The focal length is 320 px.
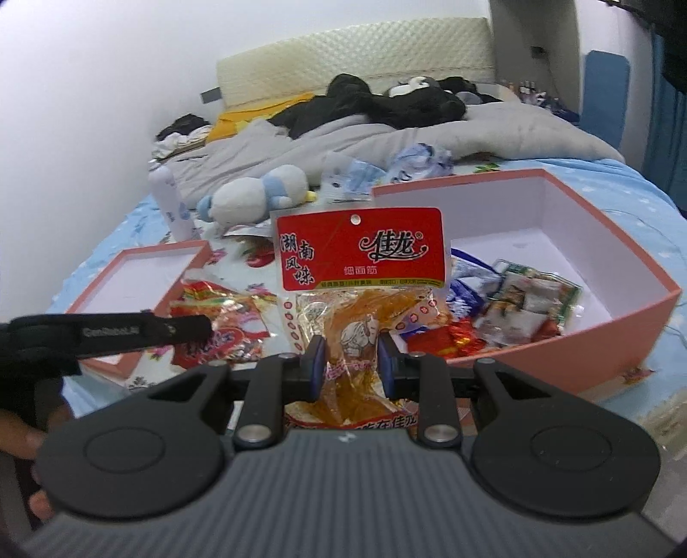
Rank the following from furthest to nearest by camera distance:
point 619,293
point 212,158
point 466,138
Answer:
point 212,158 > point 466,138 > point 619,293

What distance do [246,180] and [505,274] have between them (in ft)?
1.802

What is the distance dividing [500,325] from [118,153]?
2.024 meters

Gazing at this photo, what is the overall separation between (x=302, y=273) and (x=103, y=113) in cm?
196.3

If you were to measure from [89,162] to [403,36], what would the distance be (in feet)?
6.451

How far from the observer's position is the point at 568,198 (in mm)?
387

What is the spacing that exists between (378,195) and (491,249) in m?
0.207

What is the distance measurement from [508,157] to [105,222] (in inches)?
73.85

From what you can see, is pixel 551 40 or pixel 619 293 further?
pixel 551 40

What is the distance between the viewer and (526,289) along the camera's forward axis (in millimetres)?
304

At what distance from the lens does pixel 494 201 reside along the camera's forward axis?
1.596ft

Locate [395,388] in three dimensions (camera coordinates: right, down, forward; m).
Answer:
(0.014, 0.038, 0.092)

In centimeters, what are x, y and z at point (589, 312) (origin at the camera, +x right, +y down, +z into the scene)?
(32.1, 6.3, 33.3)

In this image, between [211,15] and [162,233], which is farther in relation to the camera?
[211,15]

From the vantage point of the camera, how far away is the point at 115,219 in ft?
4.735

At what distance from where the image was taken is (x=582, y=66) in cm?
116.9

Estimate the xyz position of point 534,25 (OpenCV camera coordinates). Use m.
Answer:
(1.226, -1.586, 1.375)

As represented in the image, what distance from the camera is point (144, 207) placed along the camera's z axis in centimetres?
104.0

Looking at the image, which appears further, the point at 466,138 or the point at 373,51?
the point at 373,51

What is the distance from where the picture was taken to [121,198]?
148.1 centimetres

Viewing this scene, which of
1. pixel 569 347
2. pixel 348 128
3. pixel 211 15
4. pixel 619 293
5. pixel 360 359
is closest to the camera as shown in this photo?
pixel 360 359

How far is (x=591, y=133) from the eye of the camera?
1303 millimetres

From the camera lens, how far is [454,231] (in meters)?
0.520
